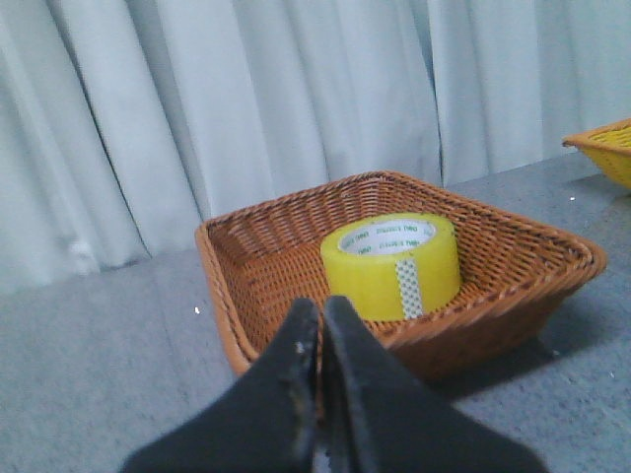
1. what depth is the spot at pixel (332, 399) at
Looks like 86 millimetres.
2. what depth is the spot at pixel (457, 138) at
Looks like 690 millimetres.
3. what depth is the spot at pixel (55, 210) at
Looks like 614 millimetres.
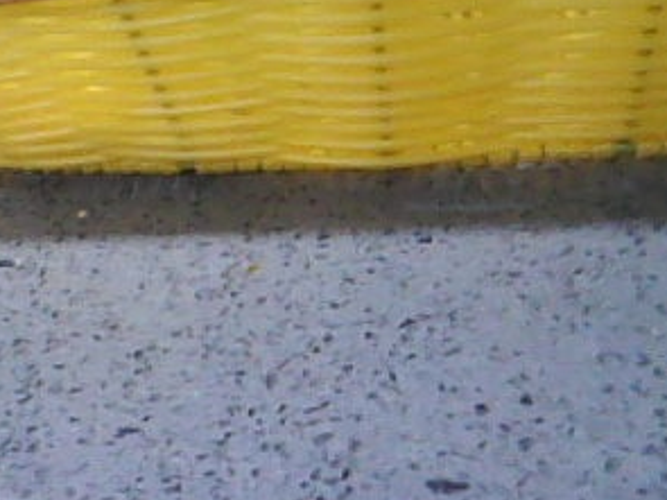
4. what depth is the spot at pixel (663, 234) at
Looks like 226 millimetres.
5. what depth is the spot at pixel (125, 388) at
Looks like 201 millimetres.
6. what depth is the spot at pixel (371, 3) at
Looks like 196 millimetres.
